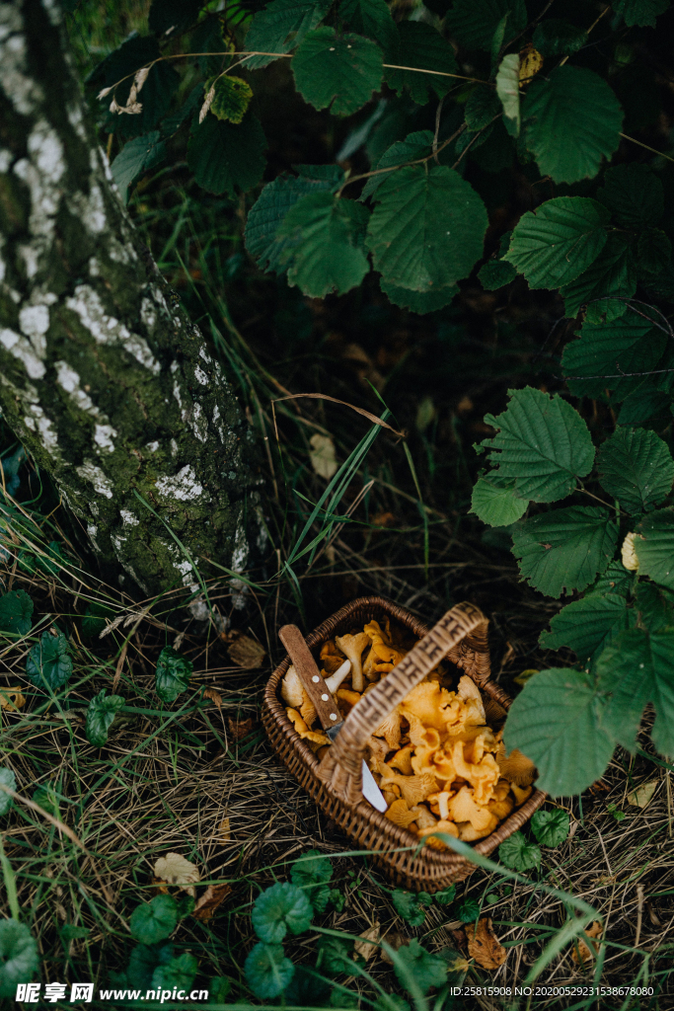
Please, the length of the knife located at 324,702? In centimeters, please. A rough figure will do. Leave out the unit.
20
How far is the chanterelle mushroom located at 353,656 from me, looking through this camera? In centimeters, please. A rough figure will do. Leave out the unit.
70
Do you know how wide the knife located at 324,702 is? In centimeters, please. A rough figure will do. Leave out the unit.
2
